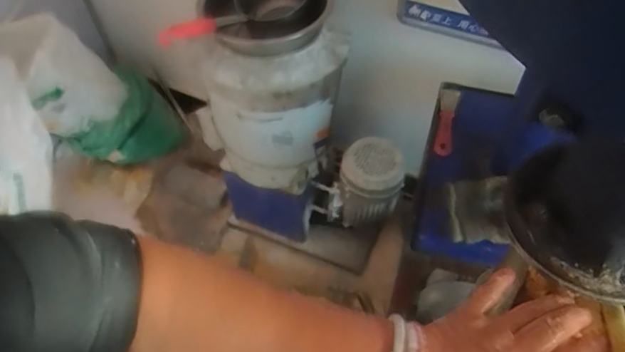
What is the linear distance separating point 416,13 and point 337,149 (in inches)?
19.87

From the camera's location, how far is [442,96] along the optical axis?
98.7 cm

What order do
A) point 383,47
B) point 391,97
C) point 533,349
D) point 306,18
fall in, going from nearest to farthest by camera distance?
point 533,349 < point 306,18 < point 383,47 < point 391,97

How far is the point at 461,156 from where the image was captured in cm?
87.1

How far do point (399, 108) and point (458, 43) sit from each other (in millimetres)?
270

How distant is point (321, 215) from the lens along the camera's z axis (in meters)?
1.498

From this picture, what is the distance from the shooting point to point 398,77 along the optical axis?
1.258 meters

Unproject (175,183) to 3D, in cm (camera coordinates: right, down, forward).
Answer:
(-52.5, 2.9, 177.4)

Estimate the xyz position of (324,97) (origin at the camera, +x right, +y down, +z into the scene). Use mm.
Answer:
(28, -177, 1043)

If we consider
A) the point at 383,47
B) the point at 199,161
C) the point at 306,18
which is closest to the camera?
the point at 306,18

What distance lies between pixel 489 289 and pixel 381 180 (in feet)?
2.941

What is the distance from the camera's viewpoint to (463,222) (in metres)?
0.766

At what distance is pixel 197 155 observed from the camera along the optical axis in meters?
1.862

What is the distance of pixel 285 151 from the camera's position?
116.1cm

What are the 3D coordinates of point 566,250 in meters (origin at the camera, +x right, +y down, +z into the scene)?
(0.189, 0.056, 0.346)

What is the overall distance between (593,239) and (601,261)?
1.6 centimetres

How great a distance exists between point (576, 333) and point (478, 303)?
0.069m

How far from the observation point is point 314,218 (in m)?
1.512

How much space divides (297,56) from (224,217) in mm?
946

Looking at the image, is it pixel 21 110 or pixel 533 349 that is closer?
pixel 533 349

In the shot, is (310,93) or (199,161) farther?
(199,161)

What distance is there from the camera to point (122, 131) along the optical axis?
181.6 centimetres
